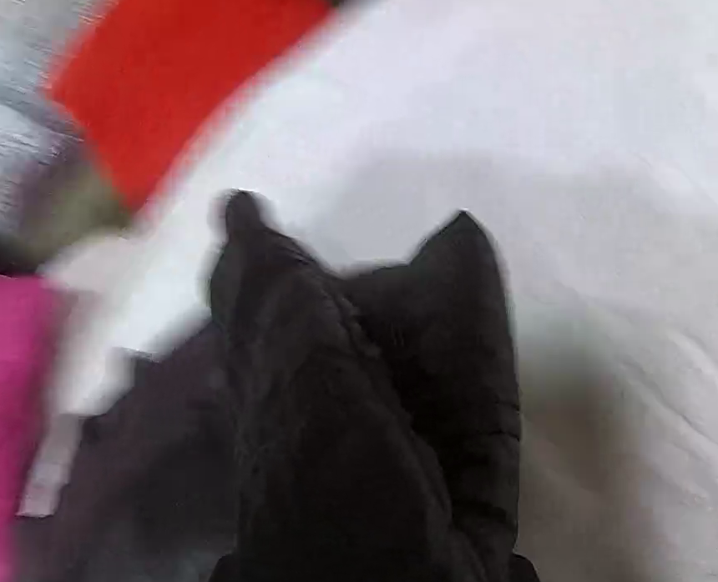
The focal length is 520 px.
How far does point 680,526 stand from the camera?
0.099 meters

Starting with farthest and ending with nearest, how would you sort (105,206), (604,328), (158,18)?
(105,206) → (158,18) → (604,328)

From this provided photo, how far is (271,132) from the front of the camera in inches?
16.75

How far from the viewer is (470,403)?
0.345 ft

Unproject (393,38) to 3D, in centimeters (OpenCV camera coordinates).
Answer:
(2.6, -20.4, 37.5)

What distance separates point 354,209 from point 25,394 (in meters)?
0.408

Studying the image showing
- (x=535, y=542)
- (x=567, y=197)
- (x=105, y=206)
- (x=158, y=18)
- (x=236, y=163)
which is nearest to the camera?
(x=535, y=542)

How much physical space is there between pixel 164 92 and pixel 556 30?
0.539 metres

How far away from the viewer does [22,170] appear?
825mm

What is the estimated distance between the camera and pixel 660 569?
0.314 ft

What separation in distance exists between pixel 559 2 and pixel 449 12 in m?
0.102

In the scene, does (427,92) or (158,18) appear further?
(158,18)

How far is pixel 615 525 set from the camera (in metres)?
0.110

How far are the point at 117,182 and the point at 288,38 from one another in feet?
1.046

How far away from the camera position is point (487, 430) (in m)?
0.102

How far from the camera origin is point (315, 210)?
0.981 feet

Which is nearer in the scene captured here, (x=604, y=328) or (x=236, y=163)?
(x=604, y=328)

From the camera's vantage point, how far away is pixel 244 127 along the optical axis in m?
0.487

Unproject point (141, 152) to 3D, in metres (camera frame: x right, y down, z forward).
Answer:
(-0.294, -0.199, 0.642)

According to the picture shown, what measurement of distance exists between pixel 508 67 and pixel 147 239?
406 mm

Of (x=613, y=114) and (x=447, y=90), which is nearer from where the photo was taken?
(x=613, y=114)

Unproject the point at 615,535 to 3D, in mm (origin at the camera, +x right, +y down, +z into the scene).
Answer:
(67, 61, 109)

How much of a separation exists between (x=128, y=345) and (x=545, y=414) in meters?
0.359
